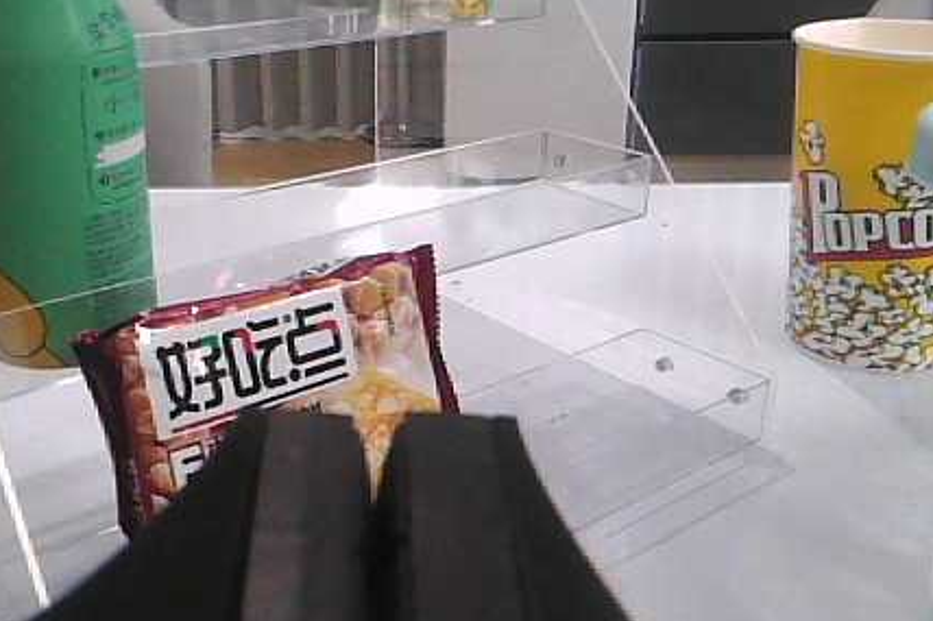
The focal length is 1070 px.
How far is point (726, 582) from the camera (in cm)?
42.2
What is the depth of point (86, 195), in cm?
36.2
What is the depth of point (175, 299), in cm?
38.3
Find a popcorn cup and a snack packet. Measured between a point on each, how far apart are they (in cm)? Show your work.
Popcorn cup: at (873, 234), depth ~ 56.0 cm
Snack packet: at (341, 338), depth ~ 38.6 cm
Difference across the image ~ 27.4 cm
Depth difference = 56.0 - 38.6 = 17.4 cm
Straight-line distance = sqrt(difference across the image**2 + depth difference**2) = sqrt(27.4**2 + 17.4**2) = 32.5 cm
